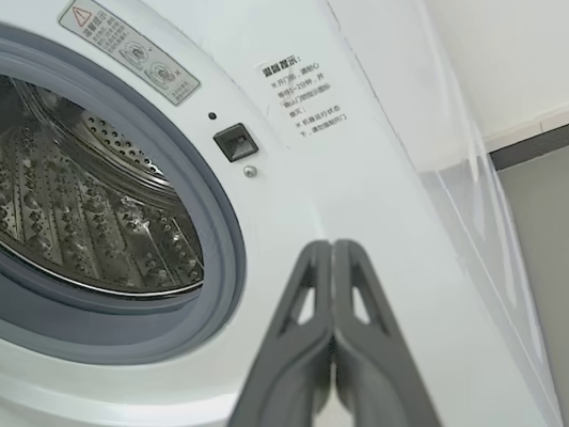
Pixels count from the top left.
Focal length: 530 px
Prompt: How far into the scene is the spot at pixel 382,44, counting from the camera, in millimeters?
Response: Roughly 352 mm.

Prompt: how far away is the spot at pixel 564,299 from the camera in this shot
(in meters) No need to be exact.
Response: Approximately 0.69 m.

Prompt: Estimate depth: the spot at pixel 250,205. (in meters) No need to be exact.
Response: I'd estimate 0.38 m.

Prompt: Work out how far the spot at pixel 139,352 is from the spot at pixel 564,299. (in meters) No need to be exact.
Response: roughly 0.55 m

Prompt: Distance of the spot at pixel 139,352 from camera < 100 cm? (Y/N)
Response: Y

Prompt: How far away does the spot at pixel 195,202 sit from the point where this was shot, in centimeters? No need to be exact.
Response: Around 38 cm.

